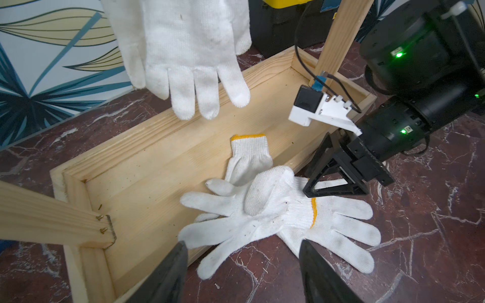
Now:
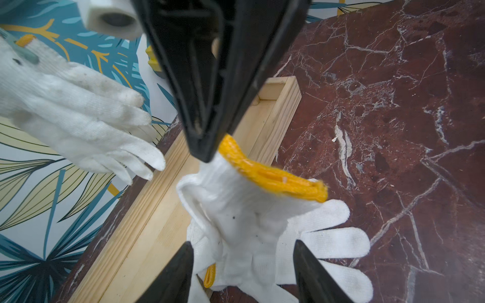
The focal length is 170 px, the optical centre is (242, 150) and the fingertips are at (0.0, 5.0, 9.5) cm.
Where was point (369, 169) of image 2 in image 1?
[396, 199]
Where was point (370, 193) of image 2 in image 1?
[391, 215]
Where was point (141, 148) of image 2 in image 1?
[231, 76]
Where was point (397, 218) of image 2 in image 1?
[403, 239]
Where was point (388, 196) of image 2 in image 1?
[402, 223]
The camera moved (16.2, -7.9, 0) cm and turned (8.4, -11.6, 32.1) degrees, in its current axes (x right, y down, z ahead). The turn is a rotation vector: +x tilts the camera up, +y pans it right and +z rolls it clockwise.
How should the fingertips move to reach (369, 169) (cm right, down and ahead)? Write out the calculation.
Same point in image 1: (396, 199)
Lens distortion: small
Without the rotation = (396, 199) rotated by (-8.4, 11.6, -32.1) degrees = (488, 114)
Disparity in x = 488 − 369 = 119 px
Pixels from centre = 488 − 242 = 246 px
Depth = (focal length × move right − pixels from centre × move ahead) / disparity = (170 × 16.2 − 246 × 0) / 119 = (2754 − 0) / 119 = 2754 / 119 = 23.1 cm
Right of the camera ≈ 17.4 cm
Down from the camera ≈ 2.3 cm
Offset = (right, down, depth) − fingertips = (17.4, 2.3, 23.1) − (0.0, 5.0, 9.5) = (17.4, -2.7, 13.6) cm
Would closing now pinch that exact spot? no
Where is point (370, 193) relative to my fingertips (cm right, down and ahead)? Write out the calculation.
Same point in image 1: (391, 215)
Lens distortion: small
Without the rotation = (391, 215) rotated by (-8.4, 11.6, -32.1) degrees = (498, 134)
Disparity in x = 498 − 370 = 128 px
Pixels from centre = 498 − 242 = 256 px
Depth = (focal length × move right − pixels from centre × move ahead) / disparity = (170 × 16.2 − 256 × 0) / 128 = (2754 − 0) / 128 = 2754 / 128 = 21.5 cm
Right of the camera ≈ 16.2 cm
Down from the camera ≈ 5.0 cm
Offset = (right, down, depth) − fingertips = (16.2, 5.0, 21.5) − (0.0, 5.0, 9.5) = (16.2, 0.0, 12.0) cm
Would closing now pinch that exact spot? no
